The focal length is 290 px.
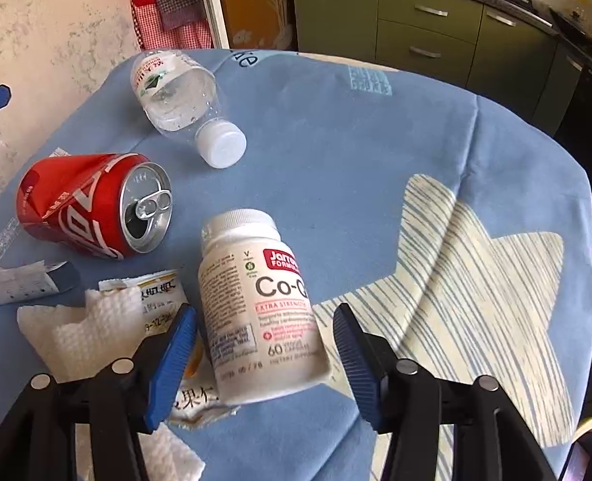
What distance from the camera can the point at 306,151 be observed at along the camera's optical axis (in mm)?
216

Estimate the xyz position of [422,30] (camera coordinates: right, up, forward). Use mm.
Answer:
(589, 915, 963)

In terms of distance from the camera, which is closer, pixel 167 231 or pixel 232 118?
pixel 167 231

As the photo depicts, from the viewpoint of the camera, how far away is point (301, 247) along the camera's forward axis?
0.569 ft

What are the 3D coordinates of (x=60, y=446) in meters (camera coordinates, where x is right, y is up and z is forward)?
(-0.055, -0.051, 0.040)

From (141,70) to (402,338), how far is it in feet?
0.991

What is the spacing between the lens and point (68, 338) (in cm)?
9.8

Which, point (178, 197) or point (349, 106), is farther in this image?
point (349, 106)

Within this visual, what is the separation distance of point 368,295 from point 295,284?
2.13 inches

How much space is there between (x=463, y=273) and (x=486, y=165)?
0.099m

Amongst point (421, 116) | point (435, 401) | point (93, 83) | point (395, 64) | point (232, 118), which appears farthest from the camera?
point (395, 64)

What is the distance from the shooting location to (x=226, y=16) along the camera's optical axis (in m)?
0.748

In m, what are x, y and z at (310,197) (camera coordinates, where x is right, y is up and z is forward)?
(0.010, 0.028, 0.193)

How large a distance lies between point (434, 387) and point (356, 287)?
91 millimetres

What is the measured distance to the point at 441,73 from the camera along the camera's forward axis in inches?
43.13

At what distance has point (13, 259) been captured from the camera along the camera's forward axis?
0.570 feet

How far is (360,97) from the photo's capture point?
0.236 meters

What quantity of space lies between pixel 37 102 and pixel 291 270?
919 mm

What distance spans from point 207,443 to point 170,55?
309 millimetres

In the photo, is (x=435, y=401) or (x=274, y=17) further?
(x=274, y=17)

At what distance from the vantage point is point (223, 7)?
718 millimetres

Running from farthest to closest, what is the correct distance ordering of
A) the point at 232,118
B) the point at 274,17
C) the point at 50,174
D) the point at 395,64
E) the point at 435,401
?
the point at 395,64 → the point at 274,17 → the point at 232,118 → the point at 50,174 → the point at 435,401

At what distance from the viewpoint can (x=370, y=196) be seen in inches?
7.51
